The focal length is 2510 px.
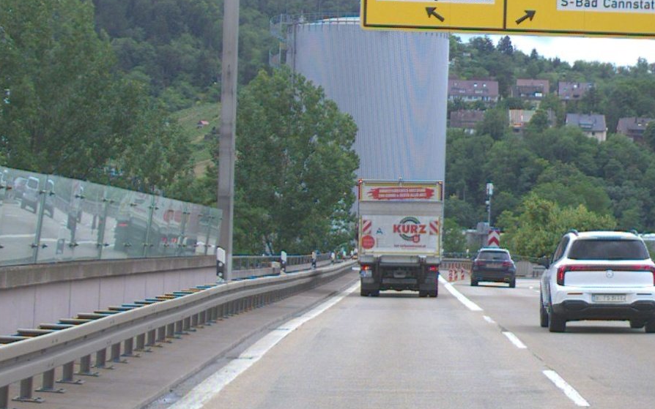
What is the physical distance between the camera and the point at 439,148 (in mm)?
75268

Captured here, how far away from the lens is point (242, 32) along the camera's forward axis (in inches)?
2236

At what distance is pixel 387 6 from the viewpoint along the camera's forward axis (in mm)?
56374

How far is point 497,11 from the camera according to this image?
185 feet

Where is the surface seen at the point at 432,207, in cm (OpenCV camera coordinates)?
(315, 8, 7525)

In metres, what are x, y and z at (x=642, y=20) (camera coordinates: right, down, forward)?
(7.05, -4.10, 56.12)

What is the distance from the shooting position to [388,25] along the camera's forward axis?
56.4 meters

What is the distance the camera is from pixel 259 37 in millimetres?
56778

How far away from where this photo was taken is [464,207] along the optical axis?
7522cm

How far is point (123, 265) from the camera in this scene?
33360 mm

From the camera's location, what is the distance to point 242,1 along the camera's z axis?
2255 inches
